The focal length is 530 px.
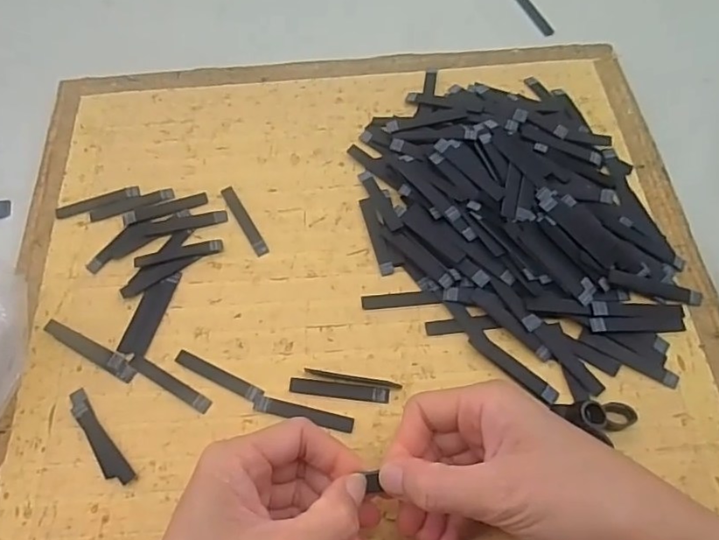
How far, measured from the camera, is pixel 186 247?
36.8cm

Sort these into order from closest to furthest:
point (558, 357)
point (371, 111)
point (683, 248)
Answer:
point (558, 357) → point (683, 248) → point (371, 111)

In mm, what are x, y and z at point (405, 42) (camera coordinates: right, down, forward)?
(47, -235, 560)

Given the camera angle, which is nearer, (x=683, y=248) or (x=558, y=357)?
(x=558, y=357)

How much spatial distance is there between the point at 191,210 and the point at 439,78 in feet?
0.736

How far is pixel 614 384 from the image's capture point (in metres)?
0.324

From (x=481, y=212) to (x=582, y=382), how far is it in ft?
0.408

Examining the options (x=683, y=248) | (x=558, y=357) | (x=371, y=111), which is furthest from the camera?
(x=371, y=111)

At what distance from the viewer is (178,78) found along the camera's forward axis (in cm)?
44.5

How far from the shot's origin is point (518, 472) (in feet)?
0.753

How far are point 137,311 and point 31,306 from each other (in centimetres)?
7.2

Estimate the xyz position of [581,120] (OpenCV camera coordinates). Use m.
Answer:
(0.167, -0.113, 0.413)

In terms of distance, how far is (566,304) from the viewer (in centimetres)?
34.0

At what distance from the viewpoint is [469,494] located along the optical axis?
0.740 ft

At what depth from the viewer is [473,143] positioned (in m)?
0.385

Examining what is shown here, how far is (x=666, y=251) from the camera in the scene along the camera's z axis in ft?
1.185

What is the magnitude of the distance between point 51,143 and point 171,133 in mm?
96

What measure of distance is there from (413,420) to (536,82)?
302 mm

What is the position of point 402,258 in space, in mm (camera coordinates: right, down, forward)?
(29, -7, 361)

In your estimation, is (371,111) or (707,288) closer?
(707,288)

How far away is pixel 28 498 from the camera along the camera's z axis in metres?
0.294

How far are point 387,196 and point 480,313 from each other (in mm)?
106

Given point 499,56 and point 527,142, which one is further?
point 499,56
